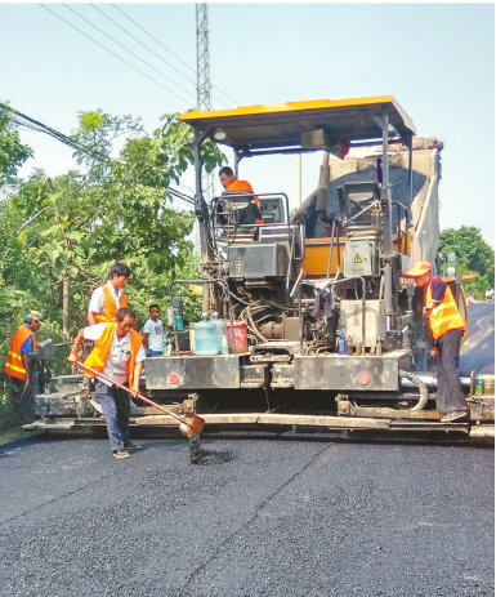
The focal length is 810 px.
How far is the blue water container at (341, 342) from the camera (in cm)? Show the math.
Edges: (342, 332), (342, 355)
Actual size ≈ 18.2 cm
Size in the image = 355 - 332 = 23 px
Depth = focal length * actual size / size in the image = 810 * 18.2 / 23 = 641.0 cm
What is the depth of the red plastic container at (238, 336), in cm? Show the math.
Edges: (236, 320), (237, 352)
Actual size ≈ 27.0 cm
Size in the image = sqrt((237 - 236)^2 + (352 - 320)^2) = 32 px
Depth = focal length * actual size / size in the image = 810 * 27.0 / 32 = 683.4 cm
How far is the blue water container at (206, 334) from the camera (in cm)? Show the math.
Edges: (204, 312), (206, 355)
Actual size ≈ 35.9 cm
Size in the image = sqrt((206 - 204)^2 + (355 - 312)^2) = 43 px
Depth = focal length * actual size / size in the image = 810 * 35.9 / 43 = 676.3 cm
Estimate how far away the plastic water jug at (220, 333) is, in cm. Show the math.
Edges: (217, 312), (224, 353)
Actual size ≈ 35.0 cm
Size in the image = sqrt((224 - 217)^2 + (353 - 312)^2) = 42 px
Depth = focal length * actual size / size in the image = 810 * 35.0 / 42 = 675.0 cm
